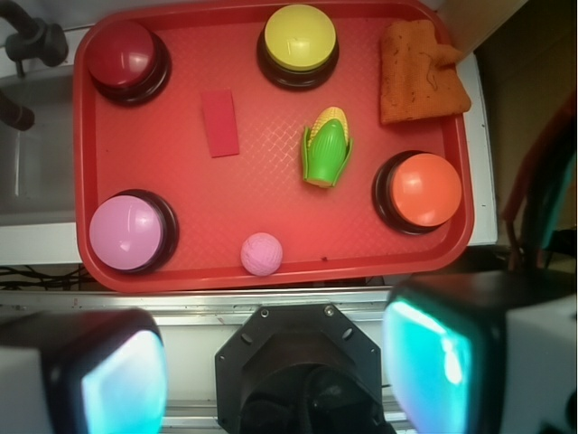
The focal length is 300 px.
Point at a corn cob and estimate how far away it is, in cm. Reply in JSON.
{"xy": [327, 149], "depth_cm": 26.7}
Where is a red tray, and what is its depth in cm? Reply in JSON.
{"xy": [270, 277], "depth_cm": 29.0}
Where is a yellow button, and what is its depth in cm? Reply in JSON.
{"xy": [300, 35], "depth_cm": 28.0}
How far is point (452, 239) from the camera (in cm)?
30.4
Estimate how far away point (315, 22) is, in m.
0.28
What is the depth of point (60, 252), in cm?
30.2
